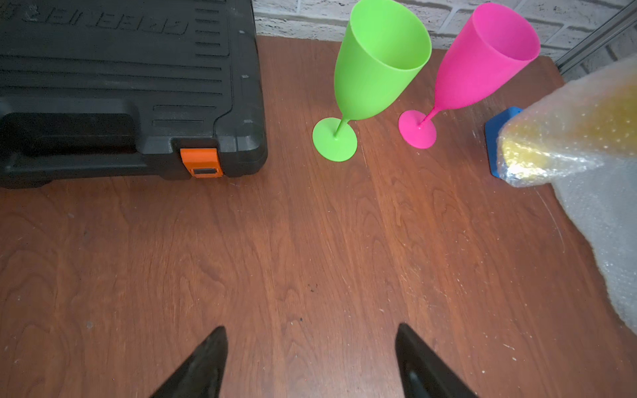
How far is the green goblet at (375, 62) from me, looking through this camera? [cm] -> Roughly 18.3 cm.
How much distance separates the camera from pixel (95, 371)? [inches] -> Roughly 8.6 in.
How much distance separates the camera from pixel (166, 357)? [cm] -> Roughly 23.3 cm.
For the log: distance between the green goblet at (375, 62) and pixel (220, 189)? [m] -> Roughly 0.227 m.
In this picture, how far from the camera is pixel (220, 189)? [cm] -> Roughly 29.5 cm.
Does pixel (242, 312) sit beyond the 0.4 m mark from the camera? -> No.
